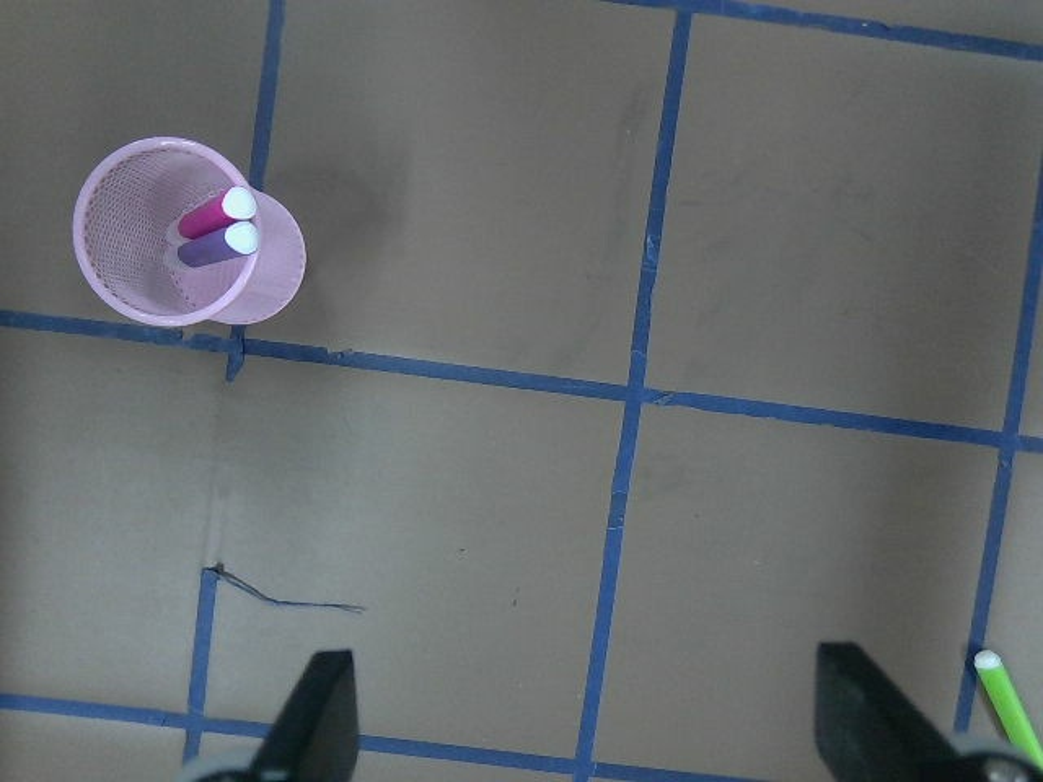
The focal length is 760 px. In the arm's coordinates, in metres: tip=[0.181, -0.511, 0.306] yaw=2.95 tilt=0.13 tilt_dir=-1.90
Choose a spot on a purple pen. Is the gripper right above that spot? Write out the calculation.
Purple pen: pixel (206, 251)
Where the gripper would land: (538, 491)
Offset right in the picture ≈ -0.164 m
Offset up in the picture ≈ 0.133 m
Picture right, in the arm's axes = (cos(yaw), sin(yaw)) = (cos(2.95), sin(2.95)) = (-0.982, 0.190)
Picture up, in the arm's axes = (-sin(yaw), cos(yaw)) = (-0.190, -0.982)
Move = offset right · picture right + offset up · picture up = -0.164 · (-0.982, 0.190) + 0.133 · (-0.190, -0.982) = (0.136, -0.162) m
New position = tip + move = (0.181, -0.511) + (0.136, -0.162) = (0.317, -0.673) m
Distance to move = √(0.136² + (-0.162)²) = 0.212 m
Lined up (within 0.02 m)? 0.212 ≥ 0.02, so no
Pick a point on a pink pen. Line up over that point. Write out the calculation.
Pink pen: pixel (209, 214)
Where the gripper would land: (538, 491)
Offset right in the picture ≈ -0.160 m
Offset up in the picture ≈ 0.150 m
Picture right, in the arm's axes = (cos(yaw), sin(yaw)) = (cos(2.95), sin(2.95)) = (-0.982, 0.190)
Picture up, in the arm's axes = (-sin(yaw), cos(yaw)) = (-0.190, -0.982)
Move = offset right · picture right + offset up · picture up = -0.160 · (-0.982, 0.190) + 0.150 · (-0.190, -0.982) = (0.129, -0.178) m
New position = tip + move = (0.181, -0.511) + (0.129, -0.178) = (0.310, -0.689) m
Distance to move = √(0.129² + (-0.178)²) = 0.220 m
Lined up already (within 0.02 m)? 0.220 ≥ 0.02, so no
